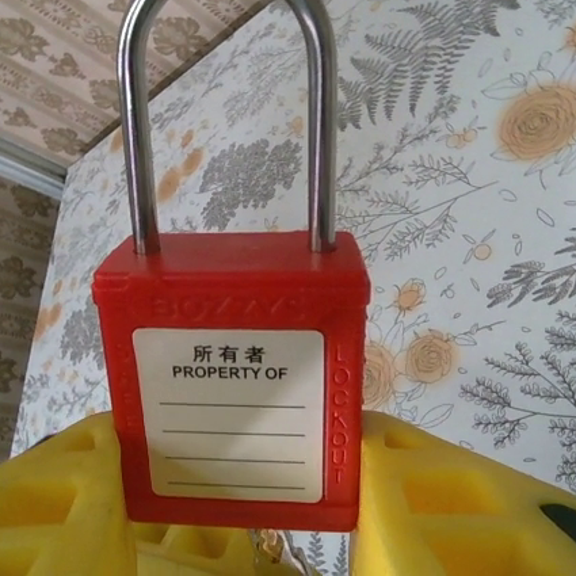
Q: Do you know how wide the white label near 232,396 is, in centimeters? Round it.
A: 3 cm, roughly.
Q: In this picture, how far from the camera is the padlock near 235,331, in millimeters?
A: Roughly 75 mm.
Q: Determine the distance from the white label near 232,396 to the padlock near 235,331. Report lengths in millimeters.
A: Close to 11 mm.
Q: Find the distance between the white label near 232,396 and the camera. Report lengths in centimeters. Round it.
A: 8 cm, roughly.
